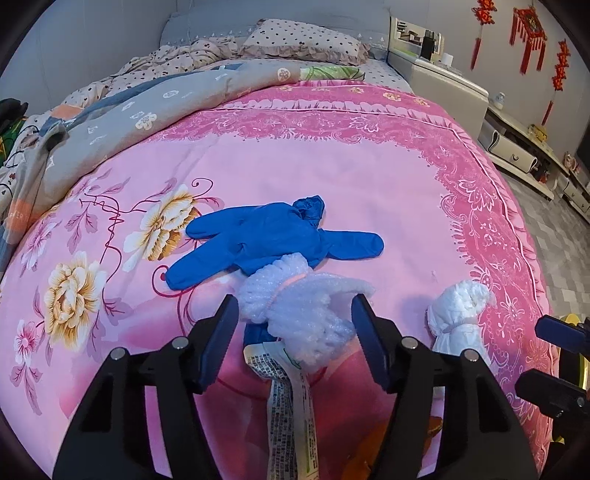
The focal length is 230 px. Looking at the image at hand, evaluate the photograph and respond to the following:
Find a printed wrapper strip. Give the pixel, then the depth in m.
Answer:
(291,402), 0.099 m

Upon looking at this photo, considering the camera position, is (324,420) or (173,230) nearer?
(324,420)

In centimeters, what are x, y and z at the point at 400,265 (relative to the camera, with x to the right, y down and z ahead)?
(8.7, 2.1, 17.6)

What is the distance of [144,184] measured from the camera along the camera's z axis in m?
0.245

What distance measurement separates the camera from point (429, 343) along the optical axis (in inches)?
5.19

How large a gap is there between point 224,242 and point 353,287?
4.19 inches

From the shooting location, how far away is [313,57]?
1026 millimetres

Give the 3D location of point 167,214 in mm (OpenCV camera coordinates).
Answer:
(-133, -26, 207)

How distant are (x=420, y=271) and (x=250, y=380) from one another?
0.156 m

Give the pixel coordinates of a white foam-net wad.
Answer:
(300,307)

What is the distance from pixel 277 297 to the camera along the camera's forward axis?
0.425ft

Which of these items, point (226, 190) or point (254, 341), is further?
point (226, 190)

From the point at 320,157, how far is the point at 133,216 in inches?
9.40

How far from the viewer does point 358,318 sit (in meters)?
0.102

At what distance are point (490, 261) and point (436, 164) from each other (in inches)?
6.21

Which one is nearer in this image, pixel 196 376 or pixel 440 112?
pixel 196 376

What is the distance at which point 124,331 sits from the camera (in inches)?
5.22

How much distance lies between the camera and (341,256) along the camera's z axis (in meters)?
0.182

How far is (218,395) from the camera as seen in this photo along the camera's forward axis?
114 millimetres

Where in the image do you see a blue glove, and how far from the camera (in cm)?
[266,236], 17.1 cm

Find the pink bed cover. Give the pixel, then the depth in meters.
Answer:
(332, 177), 0.246 meters
